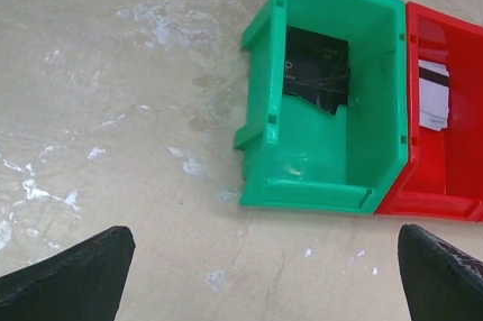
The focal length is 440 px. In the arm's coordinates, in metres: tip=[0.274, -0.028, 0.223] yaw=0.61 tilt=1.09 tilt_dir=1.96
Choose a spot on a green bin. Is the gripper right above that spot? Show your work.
Green bin: at (304, 185)
Spot straight below the gripper: (164, 247)
Error right in the picture ≈ 0.096 m
Error up in the picture ≈ 0.048 m
Picture right, in the arm's axes = (cos(yaw), sin(yaw)) = (cos(0.61), sin(0.61)) = (0.820, 0.573)
Picture up, in the arm's axes = (-sin(yaw), cos(yaw)) = (-0.573, 0.820)
Move = error right × picture right + error up × picture up = 0.096 × (0.820, 0.573) + 0.048 × (-0.573, 0.820) = (0.051, 0.094) m
Target = tip + move = (0.274, -0.028) + (0.051, 0.094) = (0.325, 0.066) m
Distance to move = √(0.051² + 0.094²) = 0.107 m
Lined up (within 0.02 m)? 0.107 ≥ 0.02, so no
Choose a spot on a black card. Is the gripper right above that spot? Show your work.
Black card: at (316, 70)
Spot straight below the gripper: (164, 247)
Error right in the picture ≈ 0.125 m
Error up in the picture ≈ 0.163 m
Picture right, in the arm's axes = (cos(yaw), sin(yaw)) = (cos(0.61), sin(0.61)) = (0.820, 0.573)
Picture up, in the arm's axes = (-sin(yaw), cos(yaw)) = (-0.573, 0.820)
Move = error right × picture right + error up × picture up = 0.125 × (0.820, 0.573) + 0.163 × (-0.573, 0.820) = (0.009, 0.205) m
Target = tip + move = (0.274, -0.028) + (0.009, 0.205) = (0.283, 0.177) m
Distance to move = √(0.009² + 0.205²) = 0.205 m
Lined up (within 0.02 m)? 0.205 ≥ 0.02, so no
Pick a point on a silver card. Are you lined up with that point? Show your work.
Silver card: at (434, 95)
Spot straight below the gripper: (164, 247)
Error right in the picture ≈ 0.260 m
Error up in the picture ≈ 0.157 m
Picture right, in the arm's axes = (cos(yaw), sin(yaw)) = (cos(0.61), sin(0.61)) = (0.820, 0.573)
Picture up, in the arm's axes = (-sin(yaw), cos(yaw)) = (-0.573, 0.820)
Move = error right × picture right + error up × picture up = 0.260 × (0.820, 0.573) + 0.157 × (-0.573, 0.820) = (0.123, 0.278) m
Target = tip + move = (0.274, -0.028) + (0.123, 0.278) = (0.397, 0.250) m
Distance to move = √(0.123² + 0.278²) = 0.304 m
Lined up (within 0.02 m)? 0.304 ≥ 0.02, so no
